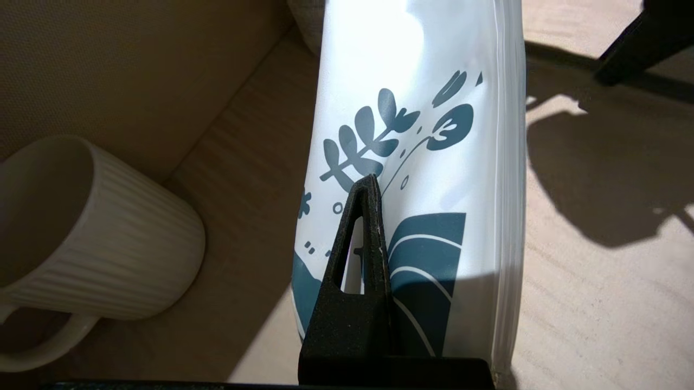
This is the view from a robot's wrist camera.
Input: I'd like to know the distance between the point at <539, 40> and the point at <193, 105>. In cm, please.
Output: 26.8
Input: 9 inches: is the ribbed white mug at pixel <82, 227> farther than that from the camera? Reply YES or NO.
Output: NO
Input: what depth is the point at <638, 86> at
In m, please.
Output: 0.225
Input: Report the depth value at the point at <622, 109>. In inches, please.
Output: 8.6
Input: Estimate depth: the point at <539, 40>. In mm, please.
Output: 256
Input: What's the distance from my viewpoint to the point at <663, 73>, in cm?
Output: 22.5
